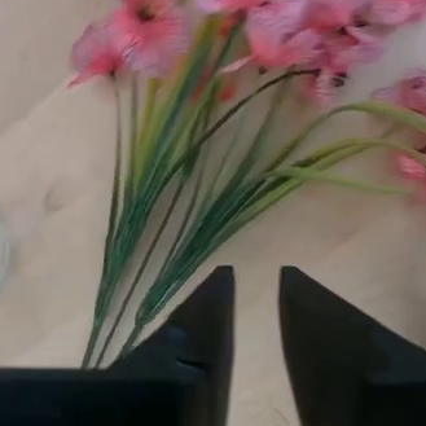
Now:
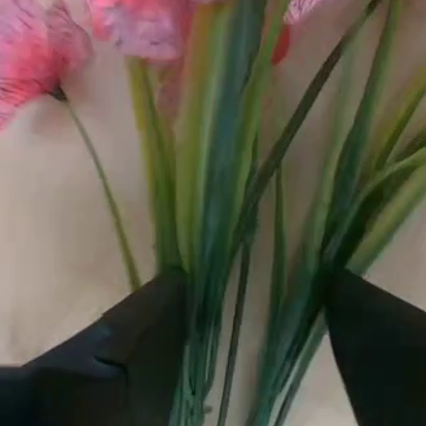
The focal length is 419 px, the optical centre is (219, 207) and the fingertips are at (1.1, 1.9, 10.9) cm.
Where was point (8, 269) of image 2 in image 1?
[58, 158]
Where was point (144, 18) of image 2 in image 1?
[146, 53]
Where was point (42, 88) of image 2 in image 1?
[107, 71]
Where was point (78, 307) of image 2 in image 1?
[86, 190]
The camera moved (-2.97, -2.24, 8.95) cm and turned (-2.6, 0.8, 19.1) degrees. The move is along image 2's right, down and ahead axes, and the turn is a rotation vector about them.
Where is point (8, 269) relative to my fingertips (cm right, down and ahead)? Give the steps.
Match in image 1: (58, 158)
Lens distortion: small
Corrected for the turn = (58, 158) rotated by (2.6, -0.8, -19.1) degrees = (40, 196)
Disparity in y = 196 - 269 = -73 px
Pixels from centre = 196 - 207 = -11 px
Depth = (focal length * move down - pixels from centre * move ahead) / disparity = (419 * (-2.24) - (-11) * 8.95) / (-73) = (-938.56 - (-98.45)) / (-73) = -840.11 / (-73) = 11.5 cm
Right of the camera = (x - centre x) * depth / focal length = (8 - 219) * 11.5 / 419 = -5.8 cm
Down from the camera = (y - centre y) * depth / focal length = (269 - 207) * 11.5 / 419 = 1.7 cm
Offset = (right, down, depth) - fingertips = (-5.8, 1.7, 11.5) - (1.1, 1.9, 10.9) = (-6.9, -0.2, 0.6) cm
Between the fingers? no
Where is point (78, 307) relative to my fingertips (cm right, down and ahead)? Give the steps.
Match in image 1: (86, 190)
Lens distortion: small
Corrected for the turn = (86, 190) rotated by (2.6, -0.8, -19.1) degrees = (78, 217)
Disparity in y = 217 - 307 = -90 px
Pixels from centre = 217 - 207 = 10 px
Depth = (focal length * move down - pixels from centre * move ahead) / disparity = (419 * (-2.24) - 10 * 8.95) / (-90) = (-938.56 - 89.5) / (-90) = -1028.06 / (-90) = 11.4 cm
Right of the camera = (x - centre x) * depth / focal length = (78 - 219) * 11.4 / 419 = -3.8 cm
Down from the camera = (y - centre y) * depth / focal length = (307 - 207) * 11.4 / 419 = 2.7 cm
Offset = (right, down, depth) - fingertips = (-3.8, 2.7, 11.4) - (1.1, 1.9, 10.9) = (-4.9, 0.8, 0.5) cm
Between the fingers? maybe
